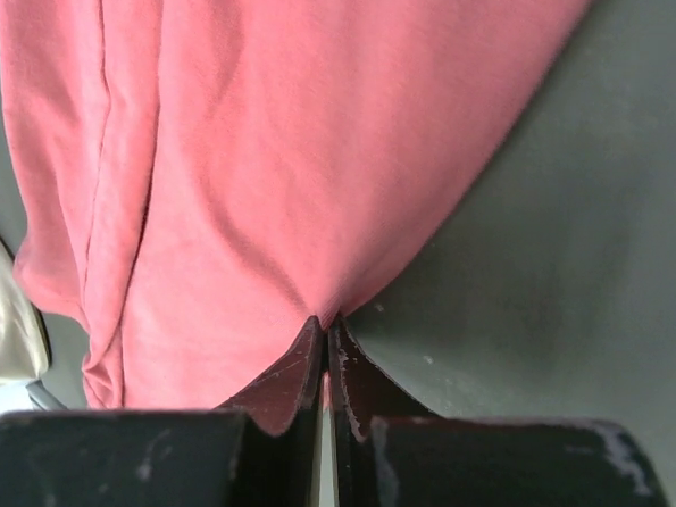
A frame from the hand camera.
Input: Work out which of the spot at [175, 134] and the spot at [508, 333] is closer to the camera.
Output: The spot at [508, 333].
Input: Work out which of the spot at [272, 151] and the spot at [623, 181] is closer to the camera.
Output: The spot at [623, 181].
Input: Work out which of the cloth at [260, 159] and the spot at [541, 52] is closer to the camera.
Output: The spot at [541, 52].
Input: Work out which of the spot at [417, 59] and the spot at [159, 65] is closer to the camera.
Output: The spot at [417, 59].
